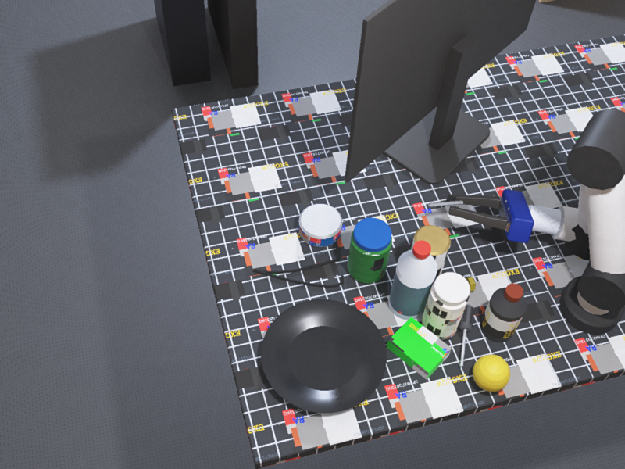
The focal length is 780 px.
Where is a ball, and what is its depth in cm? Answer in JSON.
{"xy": [491, 373], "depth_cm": 132.0}
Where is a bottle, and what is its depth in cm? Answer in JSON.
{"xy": [503, 313], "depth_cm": 134.9}
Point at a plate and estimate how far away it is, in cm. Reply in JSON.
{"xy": [323, 356], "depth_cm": 138.8}
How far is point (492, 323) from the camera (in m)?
1.383
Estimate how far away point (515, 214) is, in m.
1.431
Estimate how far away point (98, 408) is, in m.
2.130
